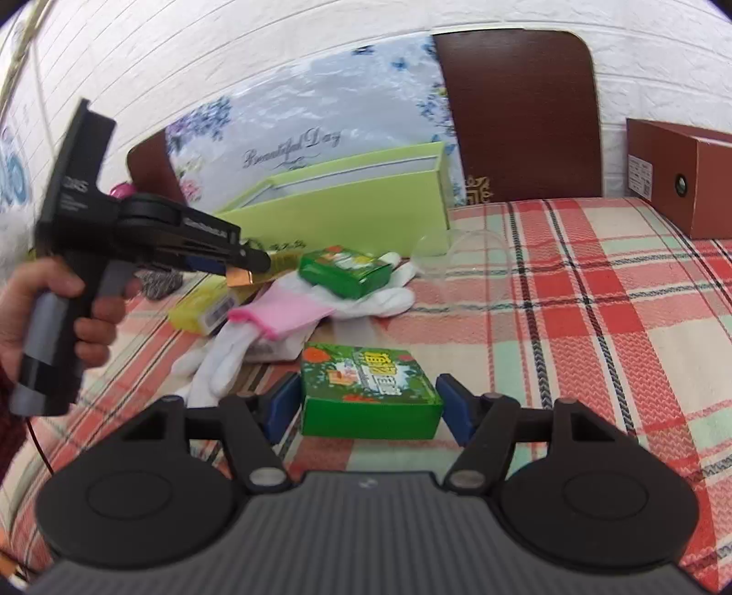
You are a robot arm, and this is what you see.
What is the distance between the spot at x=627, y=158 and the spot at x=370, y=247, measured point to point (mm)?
roughly 407 millimeters
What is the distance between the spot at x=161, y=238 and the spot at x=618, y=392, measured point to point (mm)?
roughly 287 millimeters
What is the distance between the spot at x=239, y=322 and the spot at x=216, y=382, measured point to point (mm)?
roughly 60 millimeters
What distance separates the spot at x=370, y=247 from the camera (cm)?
roughly 35 centimeters
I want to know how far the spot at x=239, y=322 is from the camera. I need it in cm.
roughly 25 centimeters
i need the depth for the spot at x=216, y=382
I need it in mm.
roughly 201 millimeters
